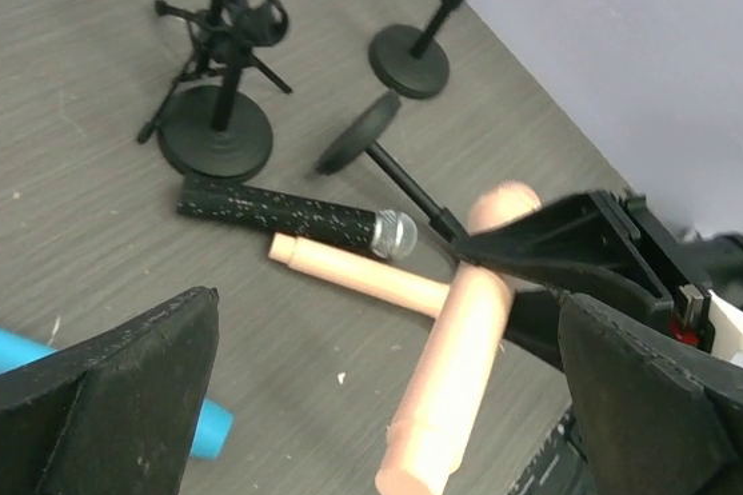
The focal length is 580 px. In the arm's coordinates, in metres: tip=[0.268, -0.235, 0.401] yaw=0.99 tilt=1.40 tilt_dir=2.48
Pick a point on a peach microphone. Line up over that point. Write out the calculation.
Peach microphone: pixel (432, 420)
Spot straight below the gripper: (205, 462)
Gap right in the picture ~ 0.051 m
Gap up in the picture ~ -0.016 m (measured in the arm's xy plane; from this camera angle, the point appears above the landing spot)
Picture right, in the arm's axes = (cos(yaw), sin(yaw)) = (cos(0.99), sin(0.99)) = (0.549, 0.836)
Picture up, in the arm's axes = (-sin(yaw), cos(yaw)) = (-0.836, 0.549)
Move = gap right * picture right + gap up * picture up = 0.051 * (0.549, 0.836) + (-0.016) * (-0.836, 0.549) = (0.041, 0.034) m
New position = tip + move = (0.268, -0.235) + (0.041, 0.034) = (0.309, -0.201) m
Distance to move = sqrt(0.041**2 + 0.034**2) = 0.053 m
Already lined up (within 0.02 m)? 0.053 >= 0.02, so no
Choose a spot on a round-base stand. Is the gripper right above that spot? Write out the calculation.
Round-base stand: pixel (224, 155)
Spot straight below the gripper: (205, 462)
Gap right in the picture ~ -0.025 m (measured in the arm's xy plane; from this camera angle, the point appears right of the landing spot)
Gap up in the picture ~ 0.274 m
Picture right, in the arm's axes = (cos(yaw), sin(yaw)) = (cos(0.99), sin(0.99)) = (0.549, 0.836)
Picture up, in the arm's axes = (-sin(yaw), cos(yaw)) = (-0.836, 0.549)
Move = gap right * picture right + gap up * picture up = -0.025 * (0.549, 0.836) + 0.274 * (-0.836, 0.549) = (-0.243, 0.130) m
New position = tip + move = (0.268, -0.235) + (-0.243, 0.130) = (0.025, -0.105) m
Distance to move = sqrt((-0.243)**2 + 0.130**2) = 0.276 m
Lined up (within 0.02 m)? 0.276 >= 0.02, so no
